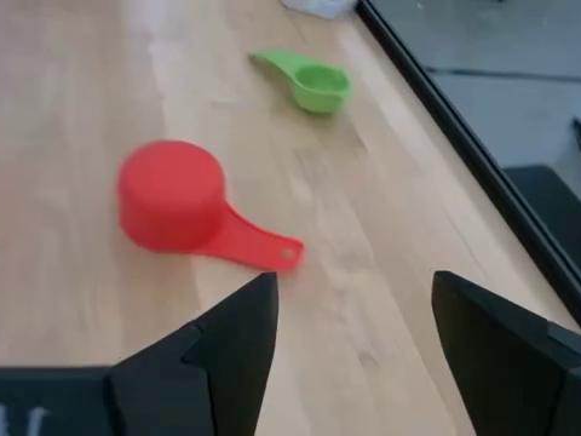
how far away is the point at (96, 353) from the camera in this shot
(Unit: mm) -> It's roughly 229 mm from the lens.
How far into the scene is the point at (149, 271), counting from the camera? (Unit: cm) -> Maybe 26.6 cm.
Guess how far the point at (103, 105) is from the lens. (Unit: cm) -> It's about 34.7 cm away.
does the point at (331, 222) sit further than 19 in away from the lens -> nope
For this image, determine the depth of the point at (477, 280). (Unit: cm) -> It's about 31.9 cm away.
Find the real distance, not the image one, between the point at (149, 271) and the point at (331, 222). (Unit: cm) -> approx 14.3 cm
